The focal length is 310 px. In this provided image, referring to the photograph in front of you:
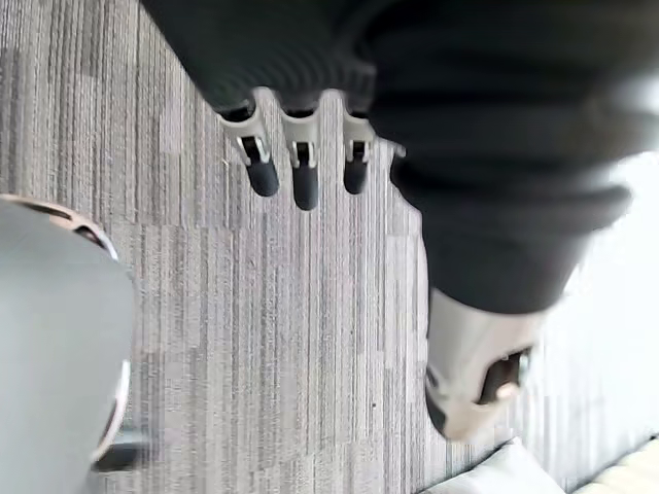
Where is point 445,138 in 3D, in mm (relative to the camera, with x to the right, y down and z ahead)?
(19, -21, 54)

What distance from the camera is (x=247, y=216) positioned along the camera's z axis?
1.960 feet

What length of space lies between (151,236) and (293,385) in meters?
0.395

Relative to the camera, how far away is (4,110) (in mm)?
425

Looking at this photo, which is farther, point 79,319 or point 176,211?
point 176,211

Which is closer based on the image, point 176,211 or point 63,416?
point 63,416

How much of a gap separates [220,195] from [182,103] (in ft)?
0.535

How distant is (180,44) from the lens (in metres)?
0.069

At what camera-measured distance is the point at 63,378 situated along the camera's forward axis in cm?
12.7

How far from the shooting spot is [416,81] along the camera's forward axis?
0.174 ft

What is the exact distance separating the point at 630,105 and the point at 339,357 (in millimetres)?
711

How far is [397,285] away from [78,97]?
0.708 meters

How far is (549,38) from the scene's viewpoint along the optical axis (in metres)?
0.041

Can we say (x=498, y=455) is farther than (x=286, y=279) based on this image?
Yes

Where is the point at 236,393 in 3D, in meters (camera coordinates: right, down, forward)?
(-0.190, 0.258, 0.586)

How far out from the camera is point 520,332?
6.8cm

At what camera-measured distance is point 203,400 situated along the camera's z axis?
0.555 m

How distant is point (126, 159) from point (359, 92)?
557 mm

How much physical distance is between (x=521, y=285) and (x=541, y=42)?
4.1 cm

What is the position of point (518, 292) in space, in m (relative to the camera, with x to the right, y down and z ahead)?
(0.037, 0.007, 0.063)

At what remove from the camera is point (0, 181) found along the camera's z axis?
42.4 cm

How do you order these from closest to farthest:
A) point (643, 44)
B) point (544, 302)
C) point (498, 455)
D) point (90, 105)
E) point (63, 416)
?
point (643, 44), point (544, 302), point (63, 416), point (90, 105), point (498, 455)

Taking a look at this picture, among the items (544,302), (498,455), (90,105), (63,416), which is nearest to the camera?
(544,302)
